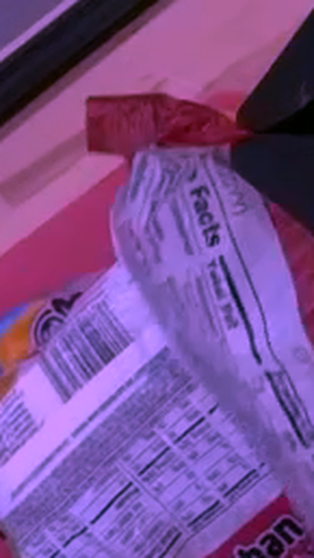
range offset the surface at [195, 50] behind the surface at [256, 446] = 158 mm.
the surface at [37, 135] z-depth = 380 mm.
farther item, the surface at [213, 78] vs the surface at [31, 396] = The surface at [213, 78].
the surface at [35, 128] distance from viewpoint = 381 mm.
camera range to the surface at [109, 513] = 228 mm.
